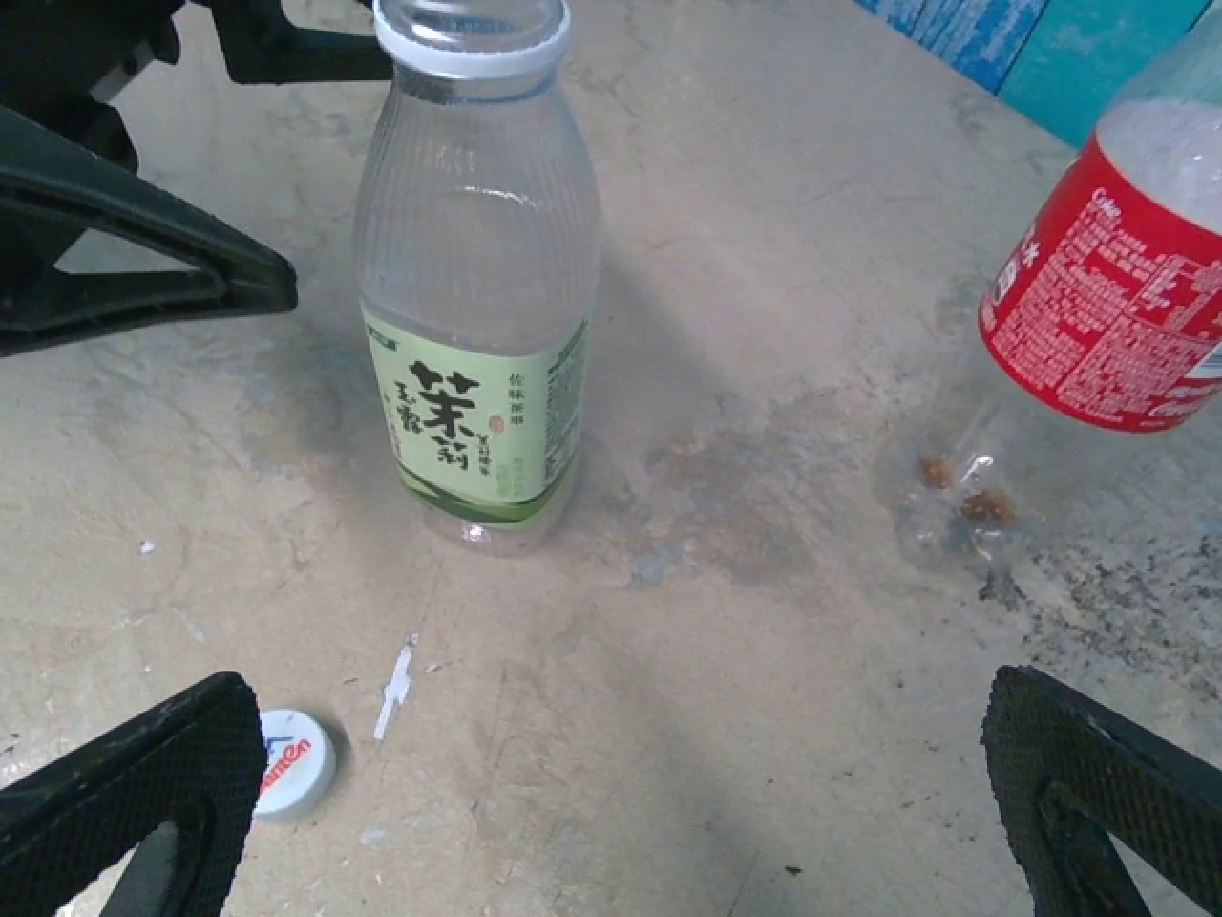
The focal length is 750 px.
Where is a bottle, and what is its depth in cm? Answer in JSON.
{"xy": [478, 205], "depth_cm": 16.7}
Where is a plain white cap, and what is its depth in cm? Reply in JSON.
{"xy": [455, 65], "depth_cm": 14.4}
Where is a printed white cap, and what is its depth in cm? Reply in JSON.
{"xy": [298, 772], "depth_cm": 22.8}
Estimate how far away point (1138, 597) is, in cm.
31.1
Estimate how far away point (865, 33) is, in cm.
60.1
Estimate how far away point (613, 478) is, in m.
0.32
